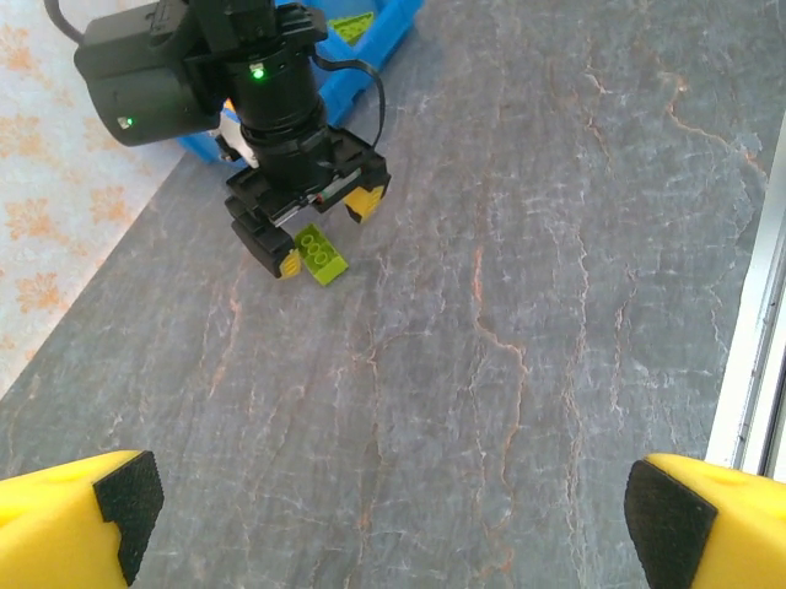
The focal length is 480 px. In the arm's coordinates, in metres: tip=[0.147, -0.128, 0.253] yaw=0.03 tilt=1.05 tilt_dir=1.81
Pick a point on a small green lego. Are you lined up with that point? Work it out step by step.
Small green lego: at (326, 264)
Spot straight below the gripper: (543, 558)
Gap right in the picture: about -0.156 m
Gap up in the picture: about 0.250 m
Picture right, in the arm's axes = (cos(yaw), sin(yaw)) = (cos(0.03), sin(0.03)) = (1.000, 0.030)
Picture up, in the arm's axes = (-sin(yaw), cos(yaw)) = (-0.030, 1.000)
Move = gap right * picture right + gap up * picture up = -0.156 * (1.000, 0.030) + 0.250 * (-0.030, 1.000) = (-0.164, 0.245) m
Goal = tip + move = (0.147, -0.128) + (-0.164, 0.245) = (-0.017, 0.117) m
Length of the move = sqrt((-0.164)^2 + 0.245^2) = 0.295 m
Lined up (within 0.02 m)? 0.295 >= 0.02, so no
